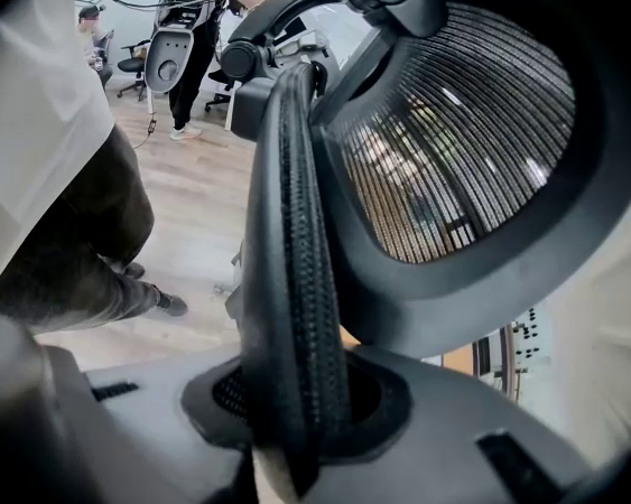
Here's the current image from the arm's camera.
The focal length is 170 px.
Which is nearer to the camera, would you say: the surface at <275, 345> or the surface at <201, 345>?
The surface at <275, 345>
How far are the surface at <201, 345> and the surface at <277, 344> from each other (inches)?
Approx. 40.8 inches
Depth to the surface at <175, 132>, please. In inches, please.
Approx. 40.3 inches
how far away is the surface at <317, 318> from the camera in this shot
In inches, please.
Approx. 2.8 inches
The surface at <277, 344>: less than 1.4 inches from camera? (yes/no)
No
